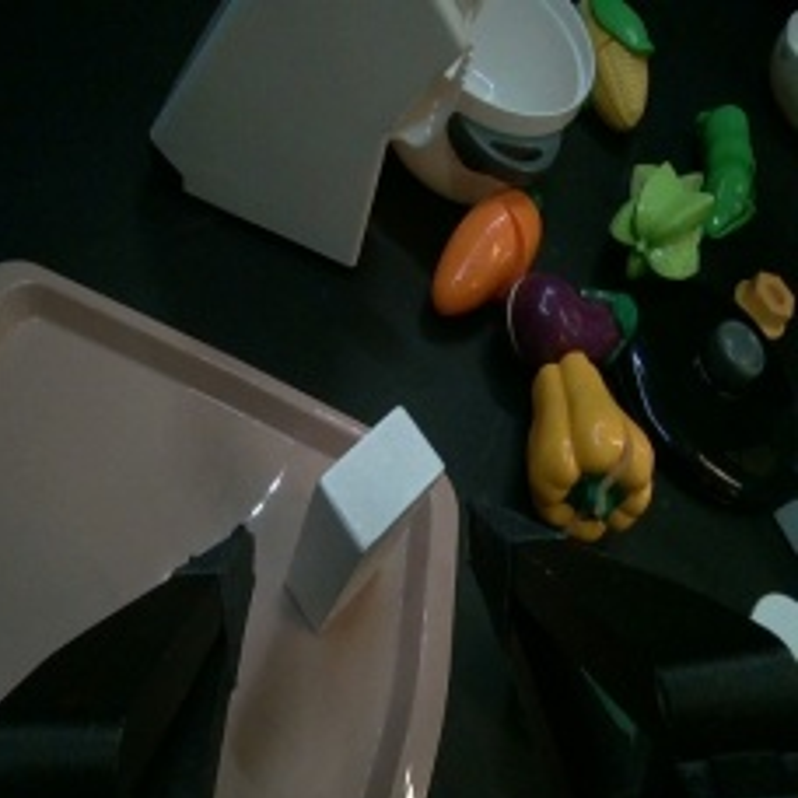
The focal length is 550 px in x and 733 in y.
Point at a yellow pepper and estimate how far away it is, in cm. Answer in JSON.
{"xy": [586, 439], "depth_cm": 22.4}
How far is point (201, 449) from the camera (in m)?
0.24
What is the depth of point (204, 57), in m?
0.23
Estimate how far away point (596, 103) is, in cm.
38.2
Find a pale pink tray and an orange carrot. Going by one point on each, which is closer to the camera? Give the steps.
Pale pink tray: pixel (113, 530), depth ≈ 21.6 cm
Orange carrot: pixel (484, 250), depth ≈ 28.0 cm
Depths: 21.6 < 28.0
Answer: pale pink tray
